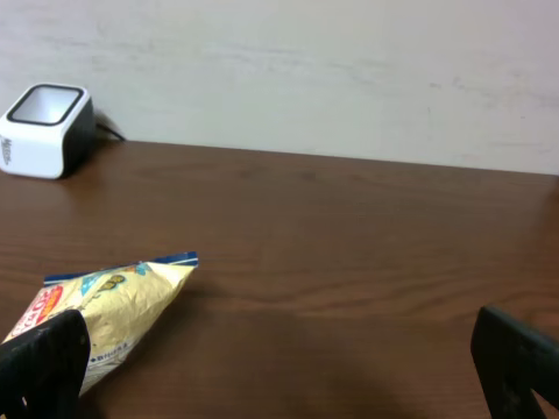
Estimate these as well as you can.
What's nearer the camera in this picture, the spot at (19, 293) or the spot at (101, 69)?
the spot at (19, 293)

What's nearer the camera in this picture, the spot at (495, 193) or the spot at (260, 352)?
the spot at (260, 352)

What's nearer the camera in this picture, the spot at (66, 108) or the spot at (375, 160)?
the spot at (66, 108)

